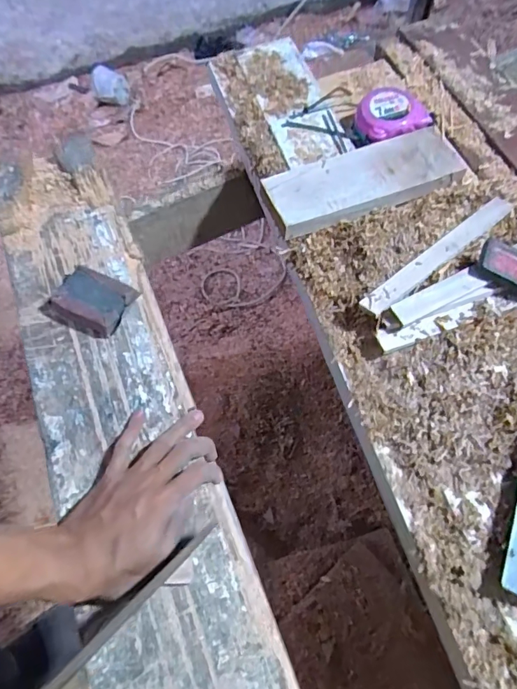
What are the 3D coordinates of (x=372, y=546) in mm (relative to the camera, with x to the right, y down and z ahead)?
(179, 318, 704)

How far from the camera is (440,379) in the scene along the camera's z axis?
415mm

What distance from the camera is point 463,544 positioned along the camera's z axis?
0.37 metres

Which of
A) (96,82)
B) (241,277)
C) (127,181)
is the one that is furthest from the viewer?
(96,82)

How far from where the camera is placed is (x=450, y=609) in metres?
0.35

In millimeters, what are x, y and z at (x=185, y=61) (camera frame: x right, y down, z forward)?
(-282, -1095, 1733)

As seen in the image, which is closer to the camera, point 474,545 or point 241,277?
point 474,545

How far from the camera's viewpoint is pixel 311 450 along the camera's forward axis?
2.712 feet

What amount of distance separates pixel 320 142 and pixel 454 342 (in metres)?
0.31

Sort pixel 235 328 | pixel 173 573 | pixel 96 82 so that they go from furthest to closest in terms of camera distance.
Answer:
pixel 96 82 → pixel 235 328 → pixel 173 573

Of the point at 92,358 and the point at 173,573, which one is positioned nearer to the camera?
the point at 173,573

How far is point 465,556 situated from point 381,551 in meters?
0.38

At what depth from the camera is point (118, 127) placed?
157.9cm

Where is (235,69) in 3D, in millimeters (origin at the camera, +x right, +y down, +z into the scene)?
(-33, -397, 647)

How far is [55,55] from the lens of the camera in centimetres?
171.3

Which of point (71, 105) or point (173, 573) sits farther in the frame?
point (71, 105)

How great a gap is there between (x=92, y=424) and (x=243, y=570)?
0.19 meters

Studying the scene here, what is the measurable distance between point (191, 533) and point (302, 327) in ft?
2.23

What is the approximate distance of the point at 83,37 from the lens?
1.66 metres

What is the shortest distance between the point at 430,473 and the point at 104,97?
1.77 metres

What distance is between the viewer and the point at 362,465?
0.79m

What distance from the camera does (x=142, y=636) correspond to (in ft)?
1.10

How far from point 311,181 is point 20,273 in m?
0.34
